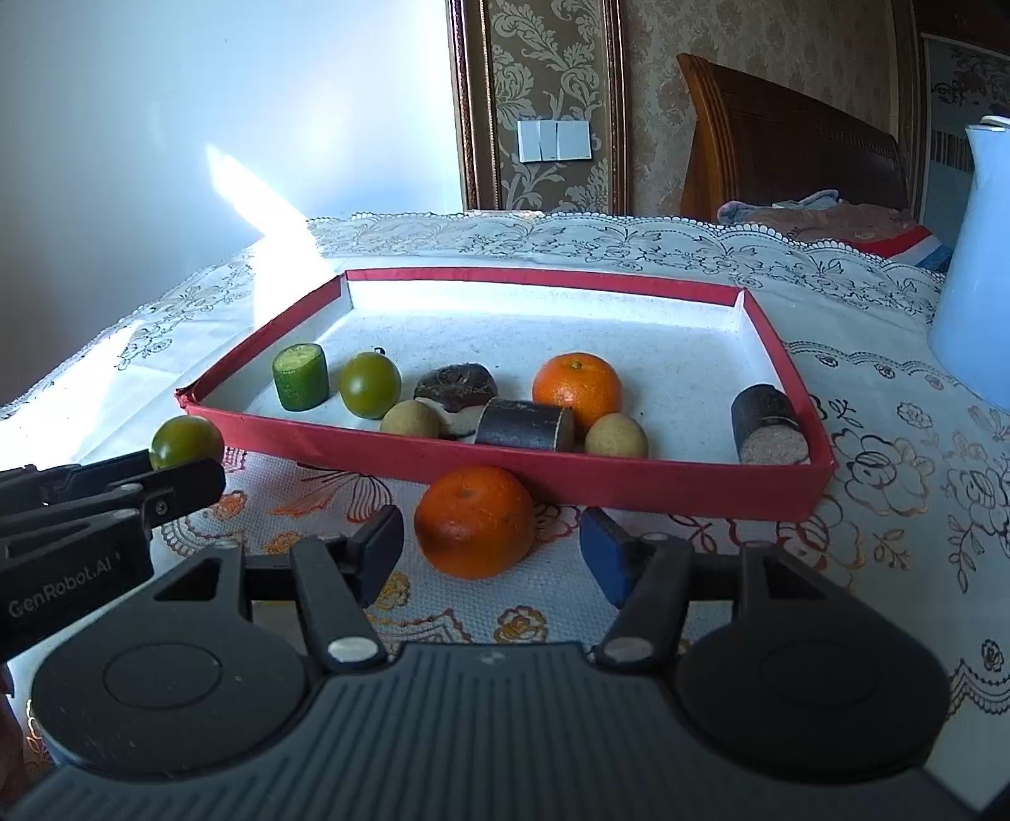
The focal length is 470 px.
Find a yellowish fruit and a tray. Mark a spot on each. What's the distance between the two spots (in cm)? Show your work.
Yellowish fruit: at (615, 434), depth ≈ 18.7 cm
Tray: at (685, 346), depth ≈ 29.1 cm
Gap in the image plane ≈ 9.2 cm
Depth gap = 29.1 - 18.7 = 10.4 cm
Total distance = sqrt(gap in the image plane^2 + depth gap^2) = sqrt(9.2^2 + 10.4^2) = 13.9 cm
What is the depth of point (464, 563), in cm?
15.4
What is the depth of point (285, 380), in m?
0.249
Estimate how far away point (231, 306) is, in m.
0.429
